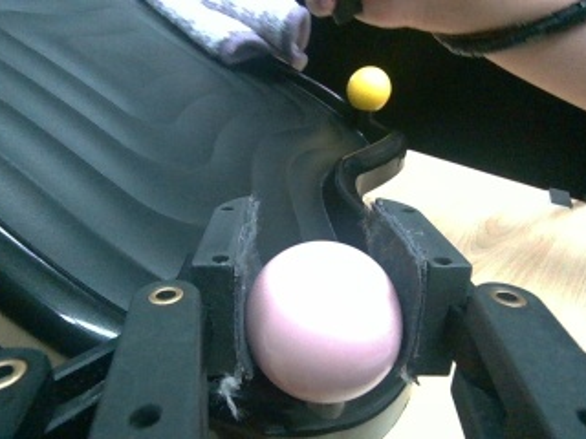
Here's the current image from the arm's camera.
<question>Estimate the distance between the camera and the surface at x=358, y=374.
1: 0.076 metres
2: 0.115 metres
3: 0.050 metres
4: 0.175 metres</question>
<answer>1</answer>
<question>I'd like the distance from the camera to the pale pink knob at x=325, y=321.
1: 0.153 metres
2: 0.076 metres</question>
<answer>2</answer>
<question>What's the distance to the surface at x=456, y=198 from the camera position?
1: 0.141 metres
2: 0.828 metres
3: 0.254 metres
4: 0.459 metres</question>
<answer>4</answer>
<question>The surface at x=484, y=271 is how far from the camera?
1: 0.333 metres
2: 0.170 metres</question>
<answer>1</answer>
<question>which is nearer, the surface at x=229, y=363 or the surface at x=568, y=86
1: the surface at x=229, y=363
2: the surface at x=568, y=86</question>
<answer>1</answer>
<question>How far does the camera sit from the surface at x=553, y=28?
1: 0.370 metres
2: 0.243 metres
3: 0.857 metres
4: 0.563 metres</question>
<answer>2</answer>
